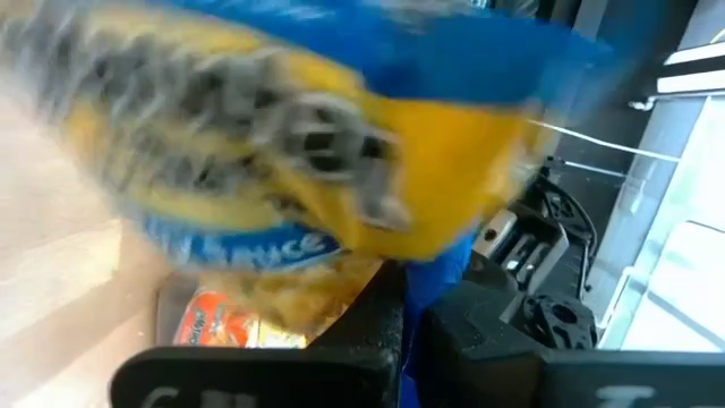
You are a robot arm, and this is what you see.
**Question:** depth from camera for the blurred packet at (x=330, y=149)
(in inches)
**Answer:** 2.8

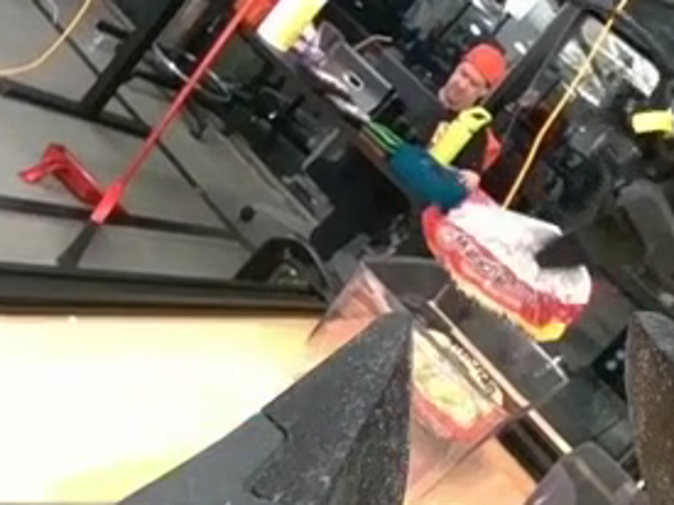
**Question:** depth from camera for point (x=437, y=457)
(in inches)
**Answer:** 21.6

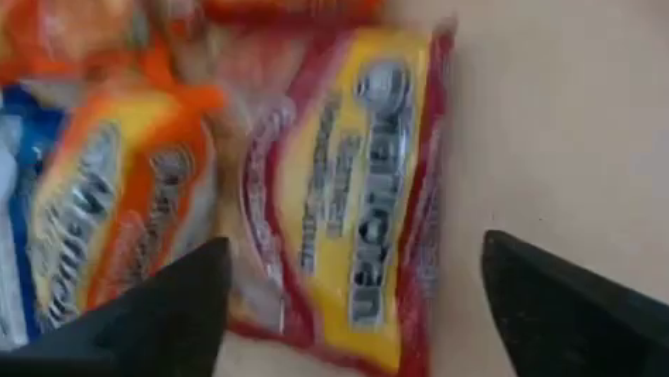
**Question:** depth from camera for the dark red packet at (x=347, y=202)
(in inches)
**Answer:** 6.2

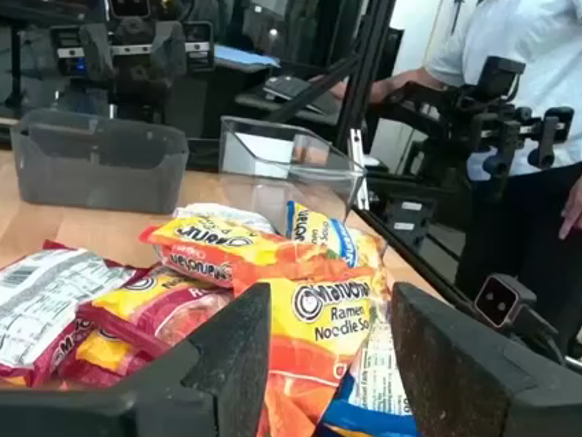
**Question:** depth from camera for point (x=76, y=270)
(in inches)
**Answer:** 13.3

